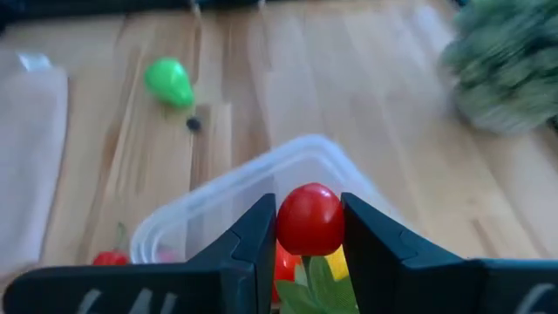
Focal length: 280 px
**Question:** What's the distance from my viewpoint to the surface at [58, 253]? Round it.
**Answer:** 0.25 m

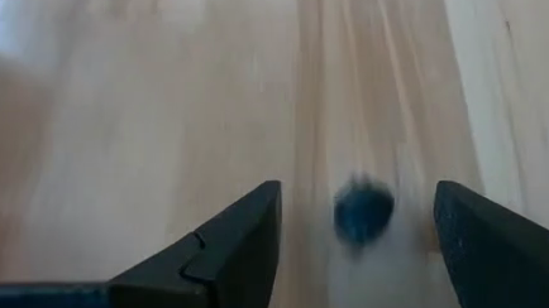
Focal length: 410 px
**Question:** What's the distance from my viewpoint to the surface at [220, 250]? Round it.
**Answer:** 0.07 m

